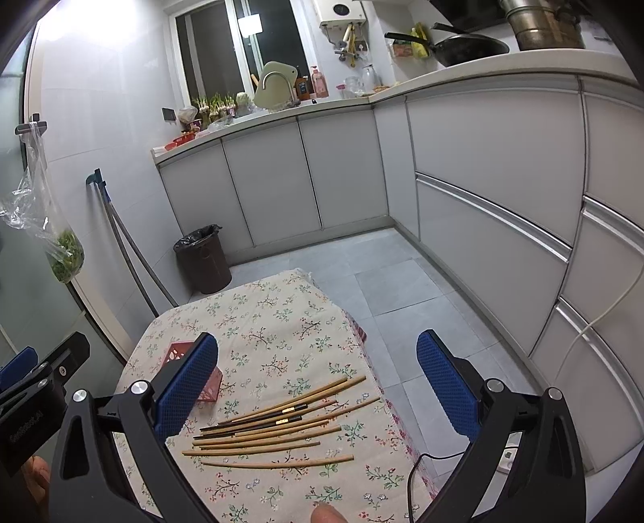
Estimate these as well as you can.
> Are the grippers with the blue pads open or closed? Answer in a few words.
They are open
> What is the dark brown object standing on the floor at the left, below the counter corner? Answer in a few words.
A trash bin
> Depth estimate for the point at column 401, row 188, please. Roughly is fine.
Approximately 111 centimeters.
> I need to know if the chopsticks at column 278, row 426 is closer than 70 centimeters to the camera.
Yes.
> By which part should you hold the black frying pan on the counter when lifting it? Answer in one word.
Handle
